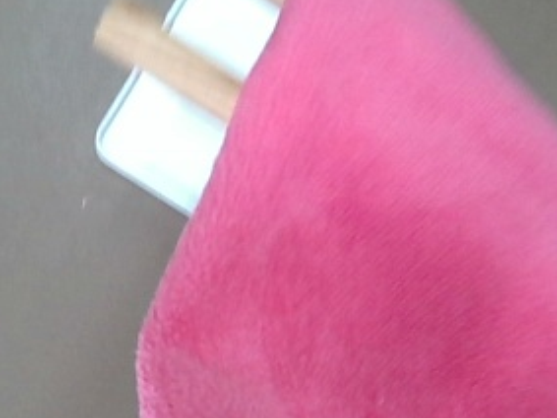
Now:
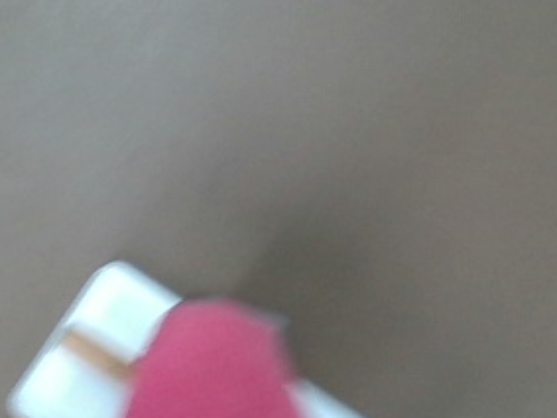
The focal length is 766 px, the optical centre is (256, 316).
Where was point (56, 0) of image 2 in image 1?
out of view
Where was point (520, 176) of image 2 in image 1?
out of view
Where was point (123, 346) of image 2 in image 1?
[241, 64]
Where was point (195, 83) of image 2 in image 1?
out of view
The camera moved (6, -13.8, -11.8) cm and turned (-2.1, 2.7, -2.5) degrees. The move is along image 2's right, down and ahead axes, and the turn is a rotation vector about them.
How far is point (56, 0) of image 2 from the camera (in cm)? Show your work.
In image 1: out of view, so can't triangulate
Estimated depth: about 40.2 cm
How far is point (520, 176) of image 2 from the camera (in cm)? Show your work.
In image 1: out of view, so can't triangulate
Estimated depth: about 45.8 cm
